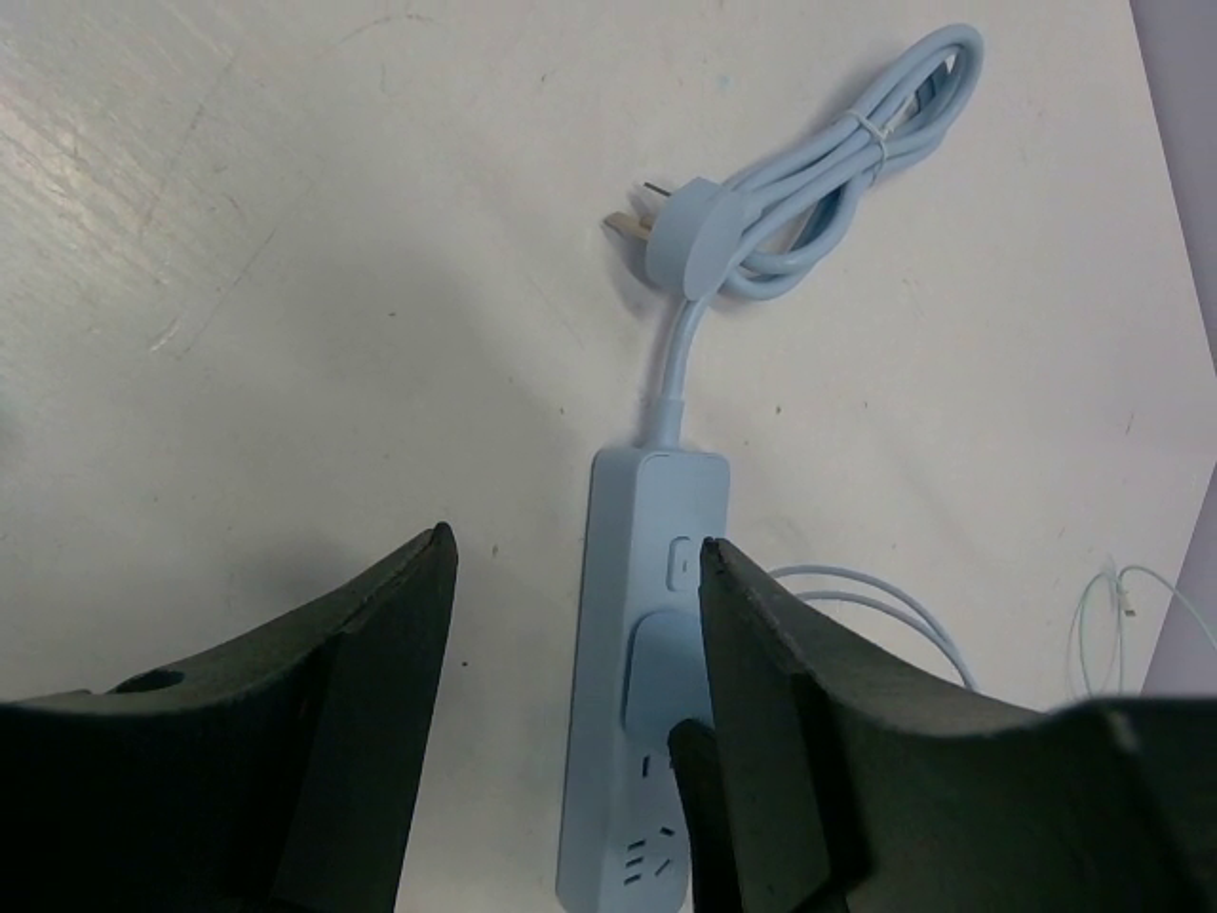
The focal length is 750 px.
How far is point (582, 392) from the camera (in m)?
0.255
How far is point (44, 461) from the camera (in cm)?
16.6
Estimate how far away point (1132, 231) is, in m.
0.540
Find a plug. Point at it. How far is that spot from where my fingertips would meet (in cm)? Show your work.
Where the fingertips would meet: at (576, 550), depth ≈ 14.9 cm
Plug: at (695, 236), depth ≈ 22.7 cm
Forward = object depth − fingertip depth = 22.7 − 14.9 = 7.8 cm
Right of the fingertips ≈ 3.3 cm
Down from the fingertips ≈ -8.6 cm
Straight-line distance = √(forward² + right² + down²) = √(7.8² + 3.3² + (-8.6)²) = 12.1 cm
